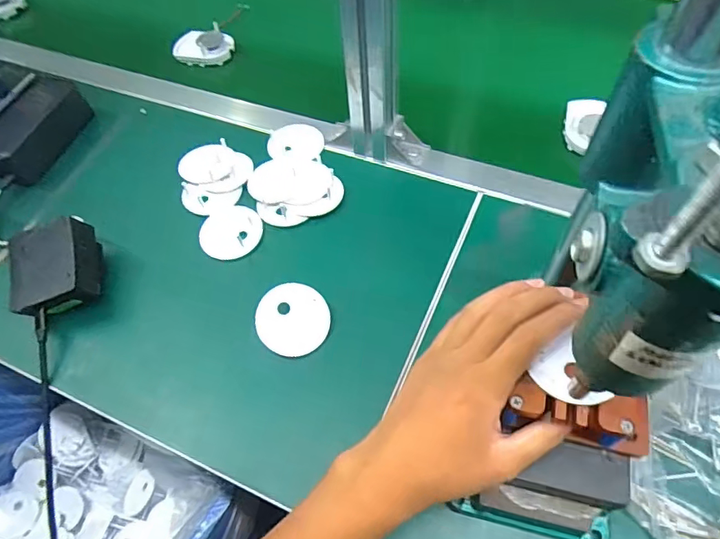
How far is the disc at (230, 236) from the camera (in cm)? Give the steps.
Opposite edges: (198, 233), (263, 233)
Actual span ~ 6.4 cm
Apparent span = 263 - 198 = 65 px
Focal length ~ 500 px
Depth = focal length * actual span / apparent span = 500 * 6.4 / 65 = 49.2 cm
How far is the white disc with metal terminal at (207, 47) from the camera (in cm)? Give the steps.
Opposite edges: (172, 46), (235, 45)
Actual span ~ 8.4 cm
Apparent span = sqrt((235 - 172)**2 + (46 - 45)**2) = 63 px
Depth = focal length * actual span / apparent span = 500 * 8.4 / 63 = 66.7 cm
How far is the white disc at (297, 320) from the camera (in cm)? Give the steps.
Opposite edges: (254, 320), (331, 320)
Actual span ~ 6.7 cm
Apparent span = 331 - 254 = 77 px
Depth = focal length * actual span / apparent span = 500 * 6.7 / 77 = 43.5 cm
